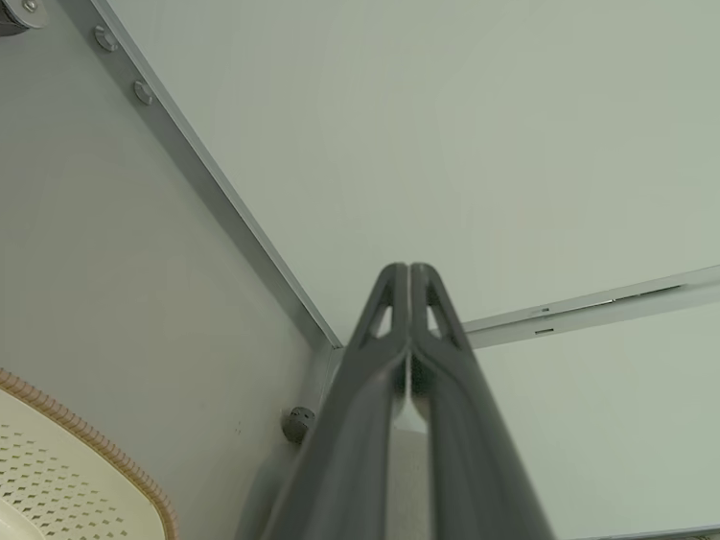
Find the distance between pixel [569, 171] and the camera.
64.2 centimetres

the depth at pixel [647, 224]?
67.8 centimetres

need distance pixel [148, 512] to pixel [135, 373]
20.8 centimetres

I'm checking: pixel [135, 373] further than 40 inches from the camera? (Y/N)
N

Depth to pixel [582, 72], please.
55.4 centimetres

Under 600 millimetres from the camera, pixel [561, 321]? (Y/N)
N

